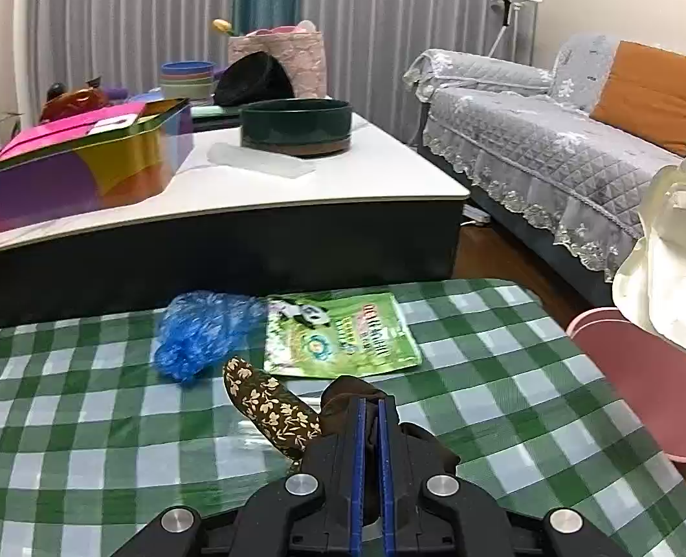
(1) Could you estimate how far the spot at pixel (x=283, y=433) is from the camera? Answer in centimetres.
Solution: Close to 14.0 centimetres.
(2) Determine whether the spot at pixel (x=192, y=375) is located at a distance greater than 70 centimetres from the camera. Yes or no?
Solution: no
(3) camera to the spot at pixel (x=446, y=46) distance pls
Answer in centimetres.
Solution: I'd say 197.8 centimetres.
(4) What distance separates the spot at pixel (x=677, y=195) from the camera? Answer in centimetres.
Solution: I'd say 17.8 centimetres.
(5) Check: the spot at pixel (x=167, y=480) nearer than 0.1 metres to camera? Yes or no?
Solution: no
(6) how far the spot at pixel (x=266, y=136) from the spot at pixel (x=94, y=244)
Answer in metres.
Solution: 0.226 metres or so.
